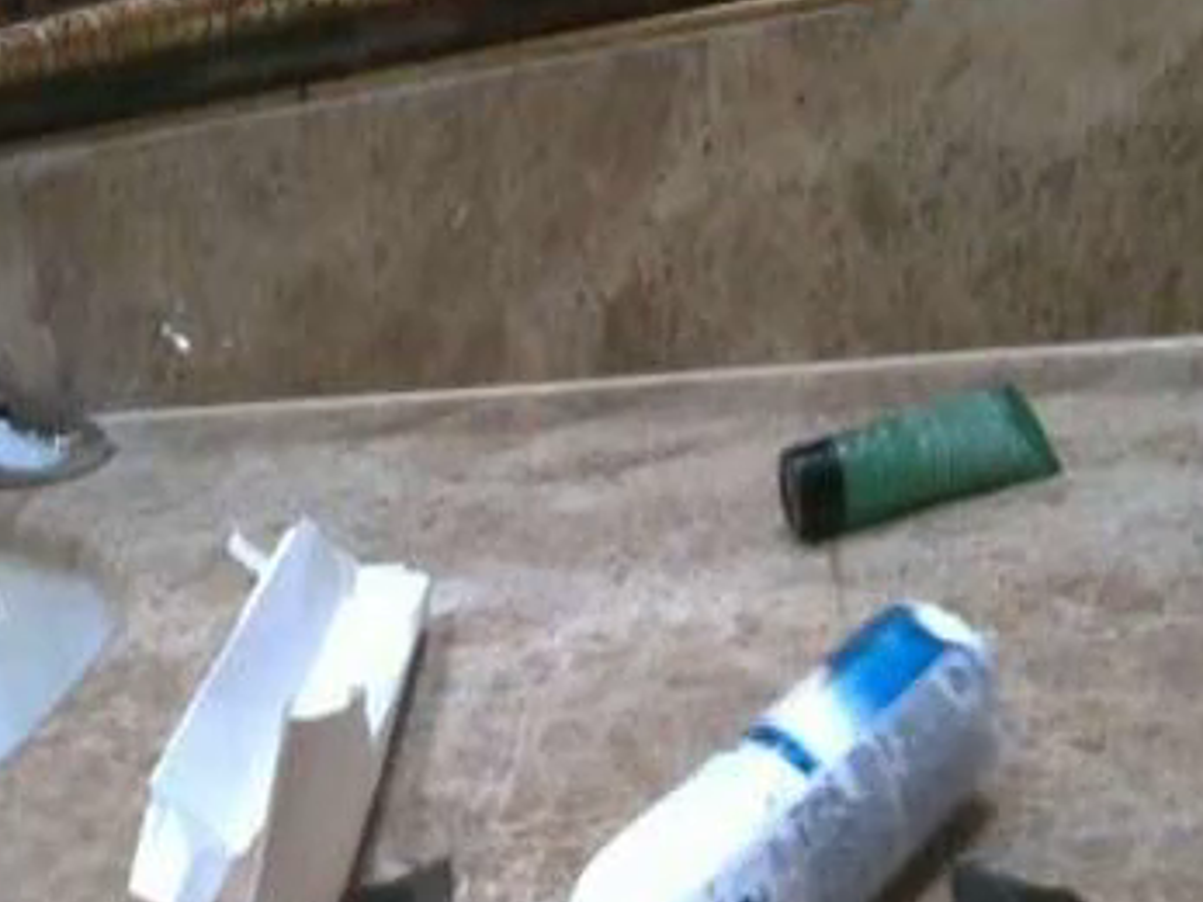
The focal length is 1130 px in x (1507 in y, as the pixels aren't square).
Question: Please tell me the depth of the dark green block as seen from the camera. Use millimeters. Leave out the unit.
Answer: 400

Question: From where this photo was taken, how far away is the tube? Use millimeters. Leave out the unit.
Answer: 225

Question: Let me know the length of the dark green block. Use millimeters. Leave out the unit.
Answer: 99

